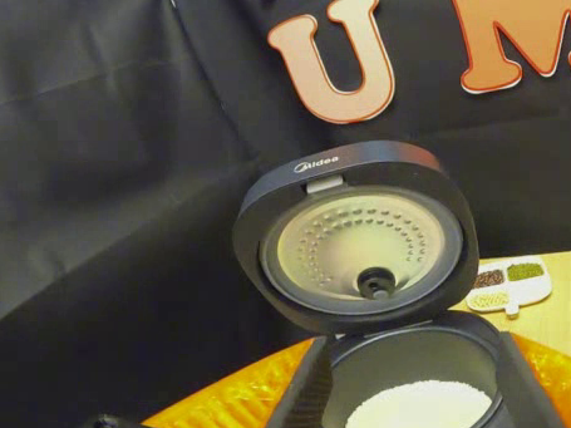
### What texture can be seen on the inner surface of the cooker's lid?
It has curved rows of small dimples or bumps.

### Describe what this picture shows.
An open dark rice cooker with white grains inside stands in front of a black backdrop with large orange letters, with shiny orange material on both sides and a small white tray of grains to the right.

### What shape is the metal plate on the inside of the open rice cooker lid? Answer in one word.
Round

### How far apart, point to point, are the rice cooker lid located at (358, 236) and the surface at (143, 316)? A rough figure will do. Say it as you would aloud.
six hundred twelve millimetres

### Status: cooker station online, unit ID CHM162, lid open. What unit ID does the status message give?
Unit ID CHM162

